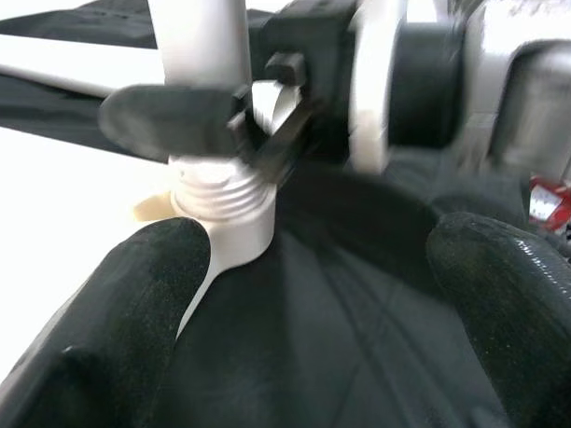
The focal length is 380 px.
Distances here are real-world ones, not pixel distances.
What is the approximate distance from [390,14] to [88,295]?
0.336 feet

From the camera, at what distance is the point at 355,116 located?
0.110 metres

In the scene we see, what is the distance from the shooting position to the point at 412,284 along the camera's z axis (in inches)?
7.05

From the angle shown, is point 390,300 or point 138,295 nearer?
point 138,295

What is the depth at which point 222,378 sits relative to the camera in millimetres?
144

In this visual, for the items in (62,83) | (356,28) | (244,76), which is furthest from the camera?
(62,83)

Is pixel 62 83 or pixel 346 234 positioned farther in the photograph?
pixel 62 83

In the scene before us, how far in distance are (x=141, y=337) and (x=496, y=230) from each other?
0.234 feet

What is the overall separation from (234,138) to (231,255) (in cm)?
7.5

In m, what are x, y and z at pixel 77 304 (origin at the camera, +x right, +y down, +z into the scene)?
(-0.034, 0.015, 0.061)

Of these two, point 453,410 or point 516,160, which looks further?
point 453,410

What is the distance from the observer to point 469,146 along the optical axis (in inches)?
4.50

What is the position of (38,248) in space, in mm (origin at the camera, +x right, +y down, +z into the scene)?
(-115, 16, 173)

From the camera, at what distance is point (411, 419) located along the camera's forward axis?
0.444ft

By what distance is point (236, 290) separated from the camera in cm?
17.3

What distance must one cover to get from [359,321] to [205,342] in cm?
6.7

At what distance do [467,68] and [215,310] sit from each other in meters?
0.132

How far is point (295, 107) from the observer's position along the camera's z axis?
0.124 metres

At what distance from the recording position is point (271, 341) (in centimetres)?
15.6

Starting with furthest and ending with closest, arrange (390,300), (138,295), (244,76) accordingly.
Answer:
(390,300) > (244,76) > (138,295)

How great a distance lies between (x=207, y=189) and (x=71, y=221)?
3.31 inches

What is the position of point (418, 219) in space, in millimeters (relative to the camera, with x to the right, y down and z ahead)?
(76, 3, 211)

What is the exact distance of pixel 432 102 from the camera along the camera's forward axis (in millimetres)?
107
